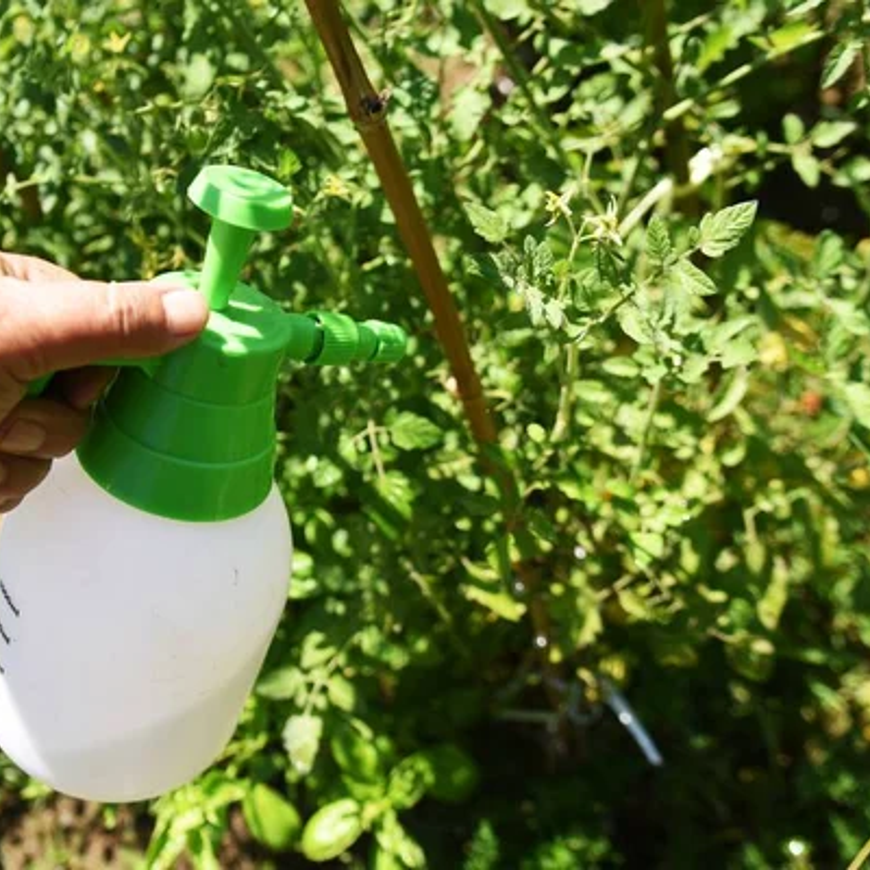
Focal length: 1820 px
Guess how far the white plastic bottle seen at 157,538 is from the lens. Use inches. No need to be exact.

The camera is 25 inches from the white plastic bottle seen at 157,538.

